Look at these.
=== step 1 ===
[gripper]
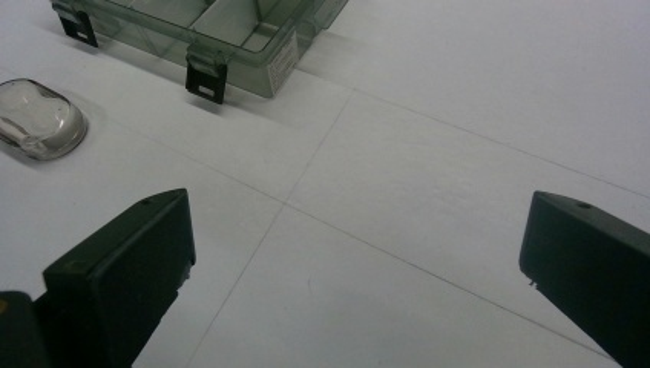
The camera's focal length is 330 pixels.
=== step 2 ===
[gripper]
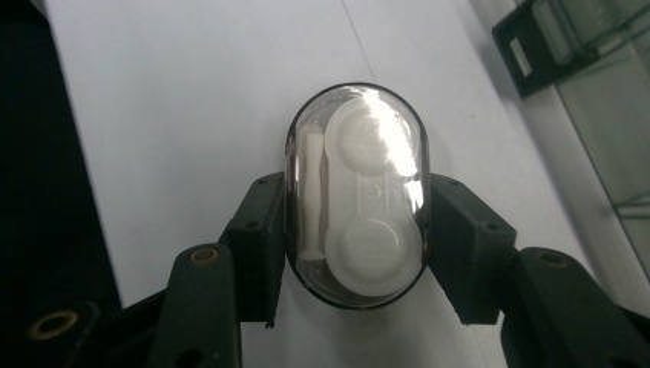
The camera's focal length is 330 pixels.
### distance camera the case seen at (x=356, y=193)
Depth: 3.1 in.

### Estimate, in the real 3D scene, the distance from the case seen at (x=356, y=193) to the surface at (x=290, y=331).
Straight line: 2.4 in.

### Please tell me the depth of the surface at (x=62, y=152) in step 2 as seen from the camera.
Close to 5.2 in.

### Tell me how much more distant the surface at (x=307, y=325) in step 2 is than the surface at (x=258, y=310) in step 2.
1.5 in.

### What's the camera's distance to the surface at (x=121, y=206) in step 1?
Somewhere near 7.5 in.

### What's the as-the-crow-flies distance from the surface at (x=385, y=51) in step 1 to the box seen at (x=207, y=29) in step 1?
That's roughly 4.8 in.

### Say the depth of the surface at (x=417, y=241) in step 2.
Around 3.0 in.

